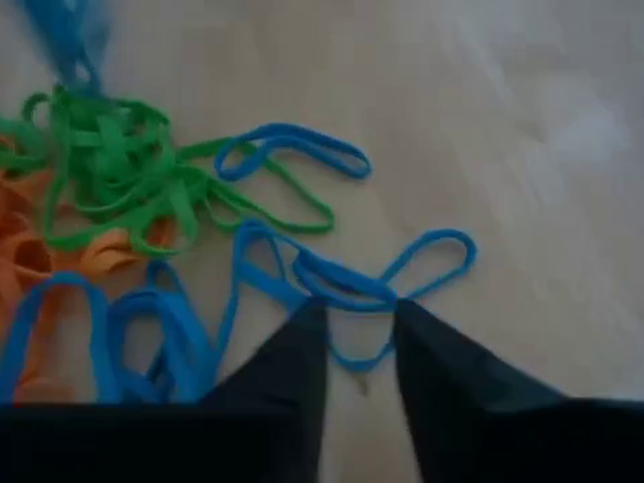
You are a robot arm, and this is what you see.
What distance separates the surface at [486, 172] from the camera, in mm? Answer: 207 millimetres.
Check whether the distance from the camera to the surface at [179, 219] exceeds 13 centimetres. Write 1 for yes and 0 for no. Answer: 1
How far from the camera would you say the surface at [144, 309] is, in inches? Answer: 6.4 inches.
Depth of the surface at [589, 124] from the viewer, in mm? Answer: 224 millimetres.
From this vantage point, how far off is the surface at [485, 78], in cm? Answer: 23.8 centimetres.
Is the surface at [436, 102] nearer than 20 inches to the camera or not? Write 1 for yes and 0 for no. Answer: 1
